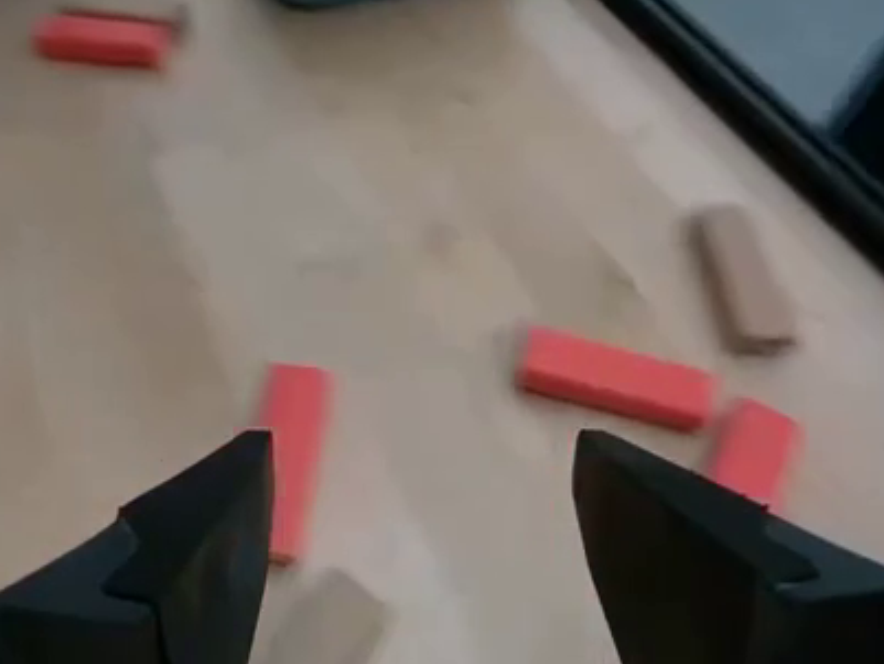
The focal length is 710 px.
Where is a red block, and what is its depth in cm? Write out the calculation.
Position in the image: (291, 427)
Opposite edges: (277, 566), (299, 365)
Apparent size = sqrt((299 - 277)^2 + (566 - 365)^2) = 202 px
Actual size: about 7.7 cm
Distance from the camera = focal length * actual size / apparent size = 710 * 7.7 / 202 = 27.1 cm
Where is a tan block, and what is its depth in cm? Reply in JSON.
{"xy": [319, 638], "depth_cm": 23.7}
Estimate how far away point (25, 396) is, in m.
0.292
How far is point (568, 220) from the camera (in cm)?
34.9
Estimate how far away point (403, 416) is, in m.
0.289
